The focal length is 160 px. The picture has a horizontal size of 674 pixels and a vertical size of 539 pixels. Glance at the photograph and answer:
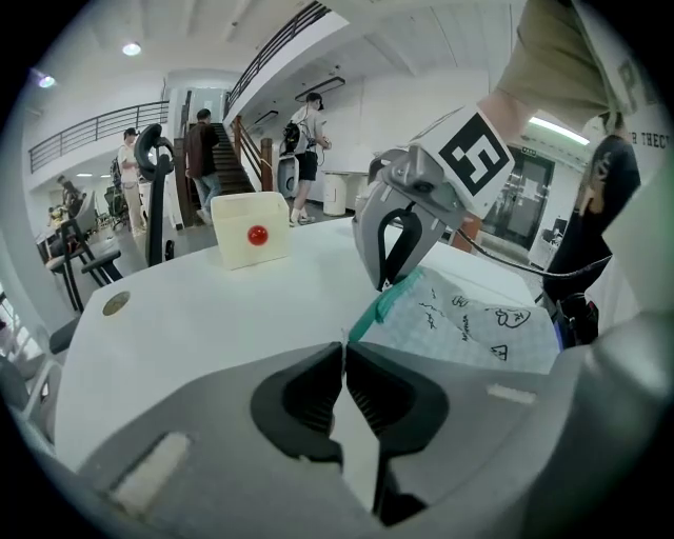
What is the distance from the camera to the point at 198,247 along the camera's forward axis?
52.78 inches

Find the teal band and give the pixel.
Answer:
[380, 304]

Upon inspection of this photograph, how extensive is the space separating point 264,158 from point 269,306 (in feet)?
9.876

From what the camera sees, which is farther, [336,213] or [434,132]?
[336,213]

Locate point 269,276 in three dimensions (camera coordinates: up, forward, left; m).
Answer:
(-0.016, 0.221, 0.103)

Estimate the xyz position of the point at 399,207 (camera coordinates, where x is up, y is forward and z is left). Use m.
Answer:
(0.054, 0.138, -0.057)

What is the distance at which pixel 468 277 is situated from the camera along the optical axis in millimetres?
271

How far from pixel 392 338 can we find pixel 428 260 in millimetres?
242

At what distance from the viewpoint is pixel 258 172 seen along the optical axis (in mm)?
2579

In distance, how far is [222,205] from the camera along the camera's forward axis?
0.220 m

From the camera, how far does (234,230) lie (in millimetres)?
198

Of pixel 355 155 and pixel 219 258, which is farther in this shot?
pixel 355 155

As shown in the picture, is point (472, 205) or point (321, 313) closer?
point (472, 205)

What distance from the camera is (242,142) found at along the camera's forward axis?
2.844 metres

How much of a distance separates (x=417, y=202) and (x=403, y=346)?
0.135 metres

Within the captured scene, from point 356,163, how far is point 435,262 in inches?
113.01

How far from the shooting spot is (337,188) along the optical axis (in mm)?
2511

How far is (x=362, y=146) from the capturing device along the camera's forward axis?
91.97 inches
